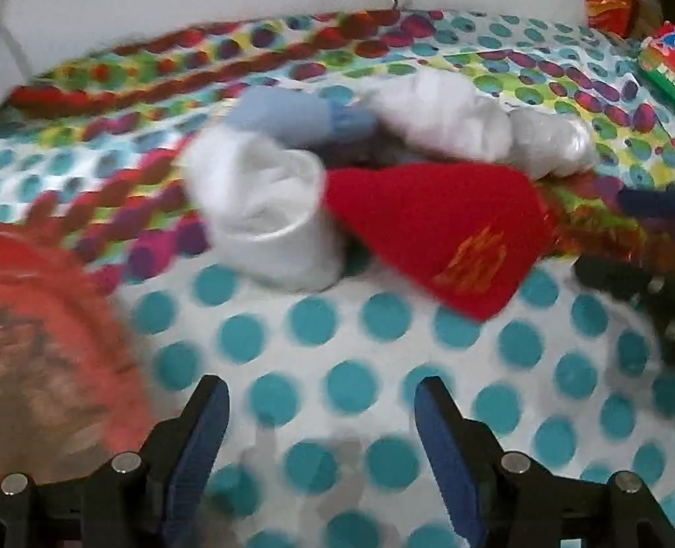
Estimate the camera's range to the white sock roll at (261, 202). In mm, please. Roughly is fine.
146 mm

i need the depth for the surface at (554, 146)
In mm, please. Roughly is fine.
197 mm

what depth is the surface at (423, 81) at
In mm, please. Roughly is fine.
165 mm

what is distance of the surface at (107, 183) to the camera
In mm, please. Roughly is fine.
235 mm

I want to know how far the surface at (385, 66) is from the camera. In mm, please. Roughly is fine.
282 mm

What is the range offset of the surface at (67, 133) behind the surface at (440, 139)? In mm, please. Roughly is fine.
96 mm

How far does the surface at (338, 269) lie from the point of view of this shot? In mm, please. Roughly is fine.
187 mm

